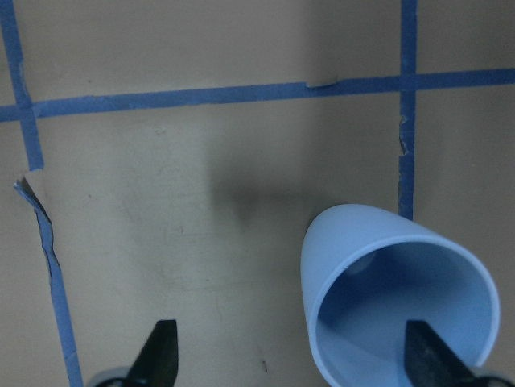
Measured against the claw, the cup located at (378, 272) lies right.
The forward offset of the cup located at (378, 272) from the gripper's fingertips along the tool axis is 9 centimetres.
